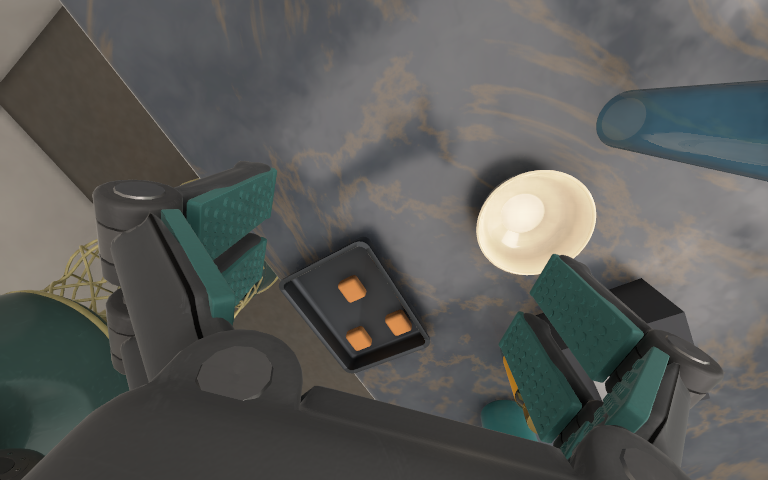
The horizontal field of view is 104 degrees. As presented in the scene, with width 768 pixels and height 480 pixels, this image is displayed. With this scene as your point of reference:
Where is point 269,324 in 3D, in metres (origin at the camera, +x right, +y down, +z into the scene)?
(-0.638, 0.471, 1.690)

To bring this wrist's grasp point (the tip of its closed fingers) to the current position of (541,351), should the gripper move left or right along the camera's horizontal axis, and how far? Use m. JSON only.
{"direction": "right", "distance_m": 0.052}

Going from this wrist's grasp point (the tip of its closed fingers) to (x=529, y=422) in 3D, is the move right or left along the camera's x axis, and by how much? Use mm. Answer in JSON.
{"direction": "right", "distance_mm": 159}

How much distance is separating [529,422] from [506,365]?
0.078 m

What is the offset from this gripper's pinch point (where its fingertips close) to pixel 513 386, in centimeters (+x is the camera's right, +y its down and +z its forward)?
(15.7, 17.4, 25.4)

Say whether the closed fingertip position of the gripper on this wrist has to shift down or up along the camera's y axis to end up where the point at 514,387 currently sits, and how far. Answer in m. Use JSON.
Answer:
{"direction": "down", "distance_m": 0.174}

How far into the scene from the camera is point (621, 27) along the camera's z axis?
11.34 inches

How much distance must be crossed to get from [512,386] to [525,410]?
3.5cm

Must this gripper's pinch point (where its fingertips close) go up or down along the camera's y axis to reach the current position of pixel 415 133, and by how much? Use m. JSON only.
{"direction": "up", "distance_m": 0.133}

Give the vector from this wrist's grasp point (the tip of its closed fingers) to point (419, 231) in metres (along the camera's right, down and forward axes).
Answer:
(0.040, -0.022, 0.267)

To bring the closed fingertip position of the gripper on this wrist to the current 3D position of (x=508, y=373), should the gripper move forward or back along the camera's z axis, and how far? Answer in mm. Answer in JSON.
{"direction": "forward", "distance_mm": 275}

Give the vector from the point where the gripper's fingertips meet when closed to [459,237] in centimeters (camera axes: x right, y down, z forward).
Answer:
(9.1, -1.4, 26.4)

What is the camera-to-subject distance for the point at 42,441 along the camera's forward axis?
59.7 cm

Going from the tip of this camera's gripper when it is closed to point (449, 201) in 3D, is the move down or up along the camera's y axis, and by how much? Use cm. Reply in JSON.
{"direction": "up", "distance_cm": 5.8}

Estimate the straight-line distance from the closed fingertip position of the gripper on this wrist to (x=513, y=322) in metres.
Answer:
0.057

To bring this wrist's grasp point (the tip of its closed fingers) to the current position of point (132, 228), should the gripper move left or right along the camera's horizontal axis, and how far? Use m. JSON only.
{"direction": "left", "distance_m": 0.060}

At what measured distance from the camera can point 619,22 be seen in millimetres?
287

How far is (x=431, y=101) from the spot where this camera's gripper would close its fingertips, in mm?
265

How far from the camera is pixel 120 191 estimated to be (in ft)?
0.212
